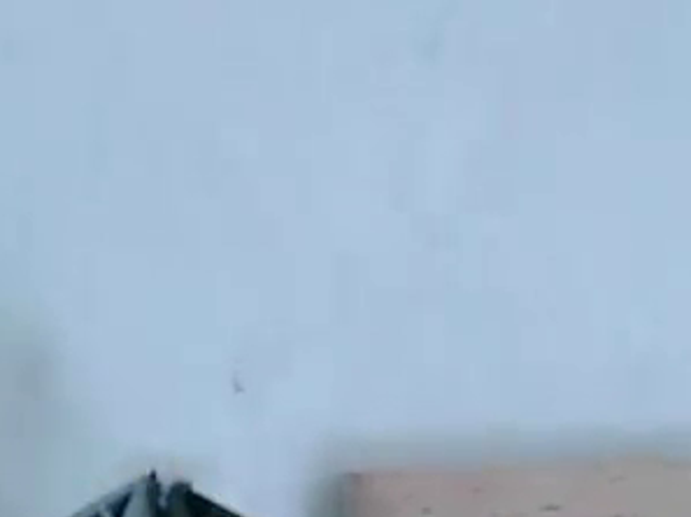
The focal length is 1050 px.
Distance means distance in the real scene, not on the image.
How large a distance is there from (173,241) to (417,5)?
0.053 m

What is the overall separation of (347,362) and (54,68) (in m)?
0.063

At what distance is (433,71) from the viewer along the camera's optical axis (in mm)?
167

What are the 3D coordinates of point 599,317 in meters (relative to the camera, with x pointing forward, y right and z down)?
(0.164, 0.038, 0.009)

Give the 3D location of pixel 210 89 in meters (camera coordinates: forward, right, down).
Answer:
(0.161, -0.021, -0.026)

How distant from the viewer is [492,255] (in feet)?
0.536

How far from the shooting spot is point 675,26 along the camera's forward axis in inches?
6.82

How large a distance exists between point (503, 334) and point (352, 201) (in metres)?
0.030

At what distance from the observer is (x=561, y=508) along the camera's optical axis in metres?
0.154

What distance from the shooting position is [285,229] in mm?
159

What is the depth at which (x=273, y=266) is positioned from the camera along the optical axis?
0.158 metres

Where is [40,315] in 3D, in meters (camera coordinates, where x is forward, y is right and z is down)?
(0.152, -0.045, 0.008)

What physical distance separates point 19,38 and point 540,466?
0.331 ft

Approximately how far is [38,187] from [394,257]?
0.179 feet

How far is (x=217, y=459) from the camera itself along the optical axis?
0.500 ft

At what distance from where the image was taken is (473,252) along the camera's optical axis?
0.534 ft

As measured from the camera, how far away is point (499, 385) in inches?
6.31
